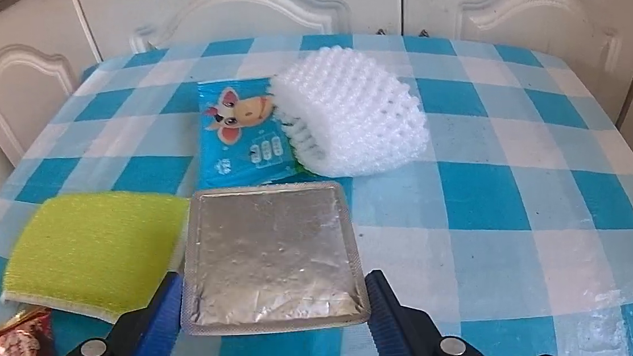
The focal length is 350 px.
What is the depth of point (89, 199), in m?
0.204
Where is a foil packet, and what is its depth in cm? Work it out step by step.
Pixel: (273, 263)
Endpoints: (185, 265), (357, 252)
Size in the image = sqrt((357 - 185)^2 + (265 - 252)^2) = 172 px
Actual size: about 6.2 cm
Depth = focal length * actual size / size in the image = 350 * 6.2 / 172 = 12.6 cm
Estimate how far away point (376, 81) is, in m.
0.185
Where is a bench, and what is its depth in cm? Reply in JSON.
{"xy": [475, 212], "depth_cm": 18.6}
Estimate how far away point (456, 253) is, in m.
0.170
